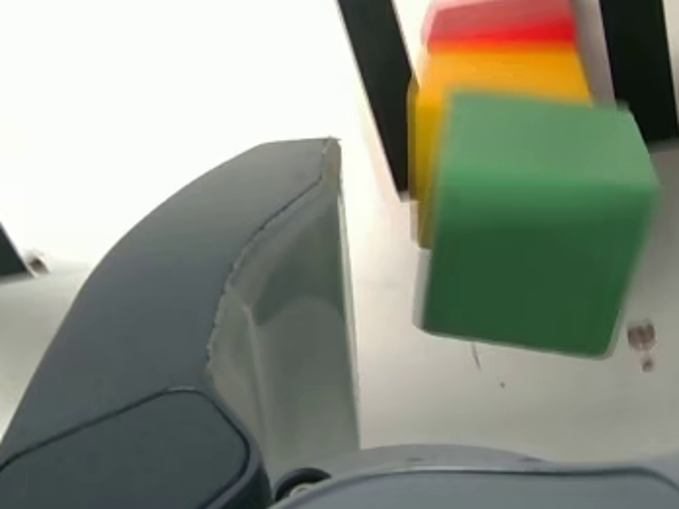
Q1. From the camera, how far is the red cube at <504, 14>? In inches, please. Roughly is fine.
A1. 9 in

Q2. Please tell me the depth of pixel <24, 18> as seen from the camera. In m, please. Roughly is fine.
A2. 0.27 m

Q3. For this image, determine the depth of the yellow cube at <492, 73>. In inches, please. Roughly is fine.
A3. 7 in

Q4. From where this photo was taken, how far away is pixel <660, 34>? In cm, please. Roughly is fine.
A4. 23 cm

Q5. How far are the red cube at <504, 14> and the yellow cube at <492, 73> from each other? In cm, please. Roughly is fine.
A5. 4 cm

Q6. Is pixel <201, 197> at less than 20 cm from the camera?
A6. yes

